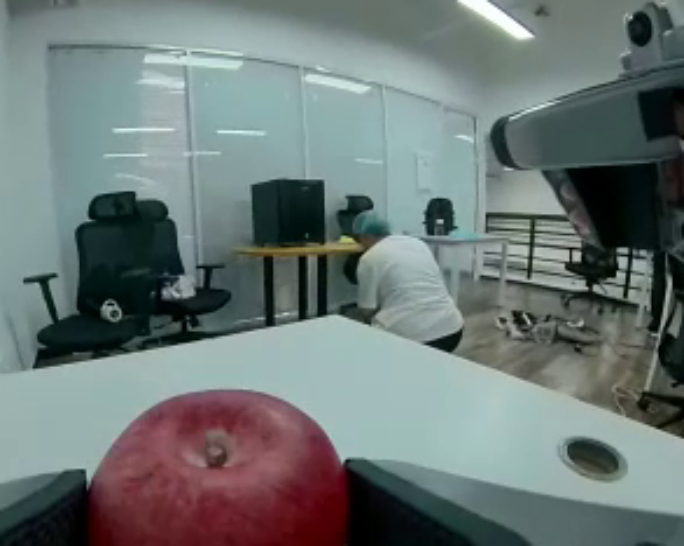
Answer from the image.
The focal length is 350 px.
(1) How far off is the spot at column 486, row 267 from whoever took this picture?
[a] 5.48 m [b] 1.31 m [c] 2.68 m [d] 0.64 m
Solution: a
(2) Let me know whether the spot at column 176, row 241 is farther from the camera than 4.7 m.
[a] No [b] Yes
Solution: a
(3) The spot at column 110, row 143 is how far from the spot at column 131, row 94?
[a] 0.69 m [b] 0.42 m [c] 0.15 m [d] 0.25 m
Solution: b
(4) Please tell me whether the spot at column 45, row 208 or the spot at column 131, row 94 is farther from the camera.
[a] the spot at column 131, row 94 [b] the spot at column 45, row 208
Solution: a
